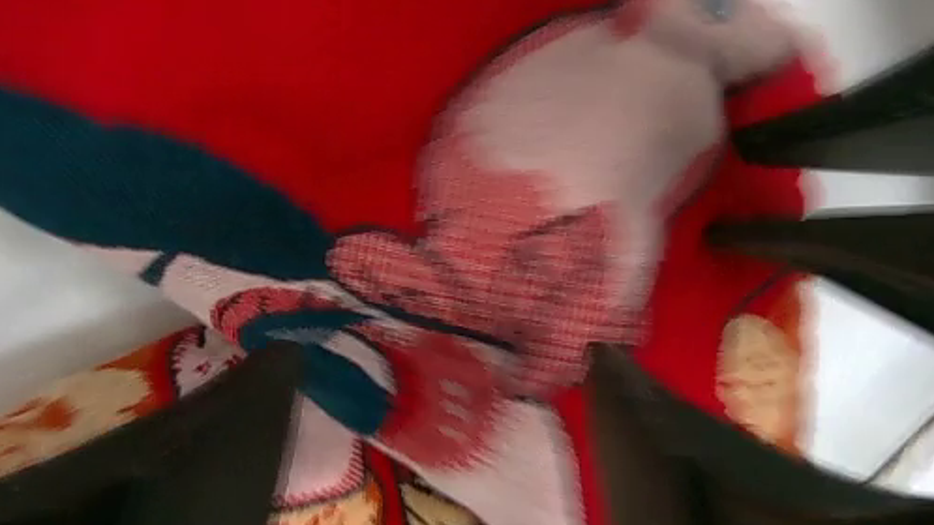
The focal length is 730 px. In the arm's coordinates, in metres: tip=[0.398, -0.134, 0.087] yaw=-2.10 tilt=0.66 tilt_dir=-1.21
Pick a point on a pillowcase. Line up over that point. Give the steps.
Pillowcase: pixel (481, 248)
Spot straight below the gripper: (399, 315)
Offset right in the picture: about 0.017 m
Offset up in the picture: about 0.015 m
Picture right, in the arm's axes = (cos(yaw), sin(yaw)) = (cos(-2.10), sin(-2.10)) = (-0.505, -0.863)
Picture up, in the arm's axes = (-sin(yaw), cos(yaw)) = (0.863, -0.505)
Move = offset right * picture right + offset up * picture up = 0.017 * (-0.505, -0.863) + 0.015 * (0.863, -0.505) = (0.004, -0.022) m
Goal = tip + move = (0.398, -0.134) + (0.004, -0.022) = (0.402, -0.156) m
Length of the move = sqrt(0.004^2 + (-0.022)^2) = 0.022 m
Lined up to begin with (within 0.02 m)? 0.022 >= 0.02, so no
